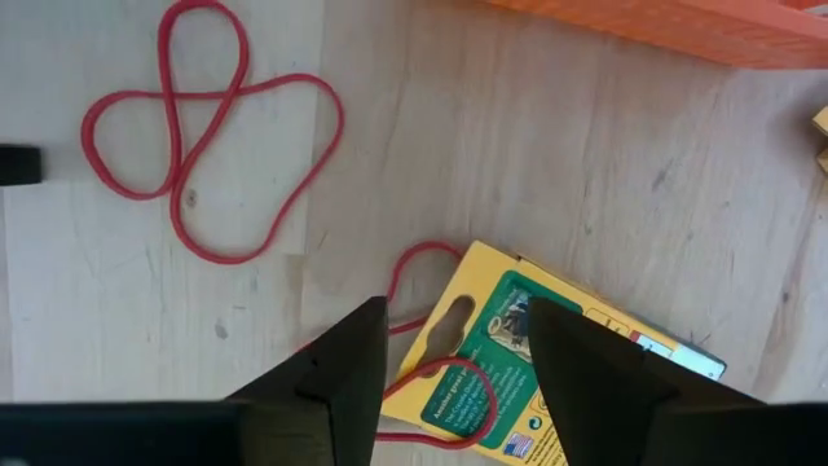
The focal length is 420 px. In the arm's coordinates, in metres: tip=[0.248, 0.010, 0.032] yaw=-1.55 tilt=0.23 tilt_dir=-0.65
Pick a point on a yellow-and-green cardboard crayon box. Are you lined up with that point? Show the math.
Yellow-and-green cardboard crayon box: pixel (441, 403)
Going straight down, the gripper lands at: (430, 272)
Error right in the picture ≈ 0.003 m
Error up in the picture ≈ -0.047 m
Picture right, in the arm's axes = (cos(yaw), sin(yaw)) = (cos(-1.55), sin(-1.55)) = (0.021, -1.000)
Picture up, in the arm's axes = (-sin(yaw), cos(yaw)) = (1.000, 0.021)
Move = error right · picture right + error up · picture up = 0.003 · (0.021, -1.000) + (-0.047) · (1.000, 0.021) = (-0.047, -0.004) m
Goal = tip + move = (0.248, 0.010) + (-0.047, -0.004) = (0.201, 0.006) m
Length of the move = √((-0.047)² + (-0.004)²) = 0.047 m
Lined up (within 0.02 m)? 0.047 ≥ 0.02, so no
